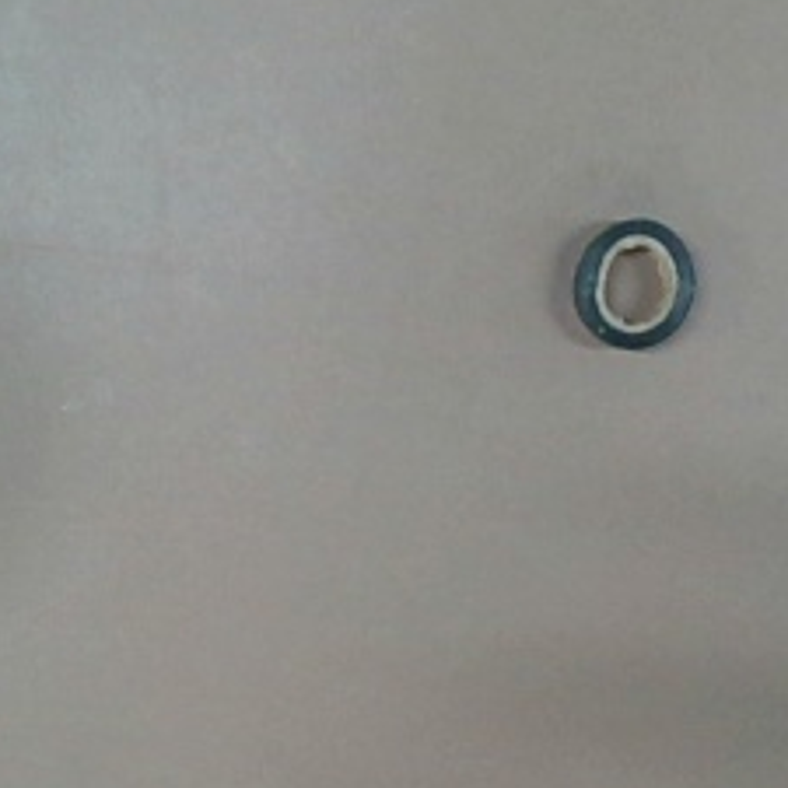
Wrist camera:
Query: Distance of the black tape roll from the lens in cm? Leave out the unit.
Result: 58.1
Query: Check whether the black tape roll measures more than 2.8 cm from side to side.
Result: yes
